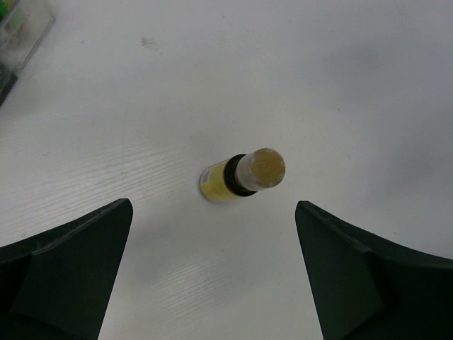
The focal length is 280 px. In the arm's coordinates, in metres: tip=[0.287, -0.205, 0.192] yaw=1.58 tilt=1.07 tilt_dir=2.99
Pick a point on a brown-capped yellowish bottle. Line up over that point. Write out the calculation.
Brown-capped yellowish bottle: pixel (243, 175)
Spot straight below the gripper: (176, 213)
Gap right in the picture ≈ 0.031 m
Gap up in the picture ≈ 0.024 m
Picture right, in the arm's axes = (cos(yaw), sin(yaw)) = (cos(1.58), sin(1.58)) = (-0.009, 1.000)
Picture up, in the arm's axes = (-sin(yaw), cos(yaw)) = (-1.000, -0.009)
Move = gap right · picture right + gap up · picture up = 0.031 · (-0.009, 1.000) + 0.024 · (-1.000, -0.009) = (-0.024, 0.031) m
New position = tip + move = (0.287, -0.205) + (-0.024, 0.031) = (0.263, -0.174) m
Distance to move = √((-0.024)² + 0.031²) = 0.039 m
Lined up to begin with (within 0.02 m)? 0.039 ≥ 0.02, so no
